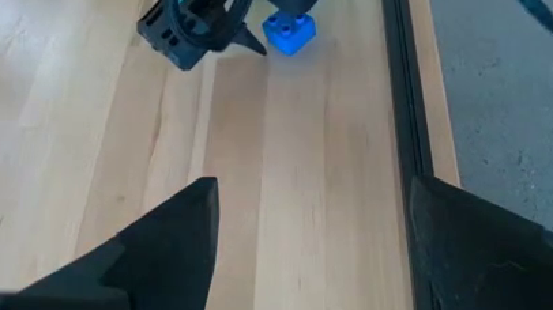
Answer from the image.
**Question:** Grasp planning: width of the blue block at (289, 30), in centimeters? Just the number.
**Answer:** 3.6

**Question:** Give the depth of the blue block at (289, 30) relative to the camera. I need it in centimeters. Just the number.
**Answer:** 36.4

